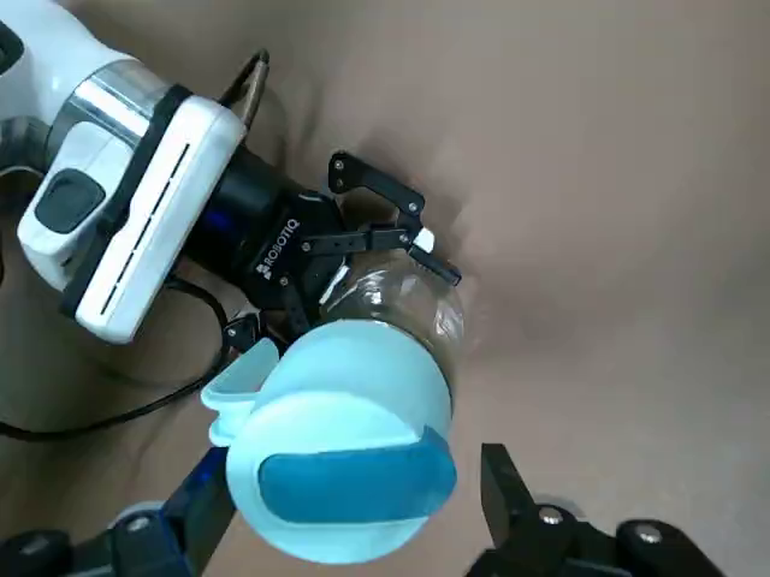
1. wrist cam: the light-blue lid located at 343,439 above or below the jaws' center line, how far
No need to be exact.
up by 2 centimetres
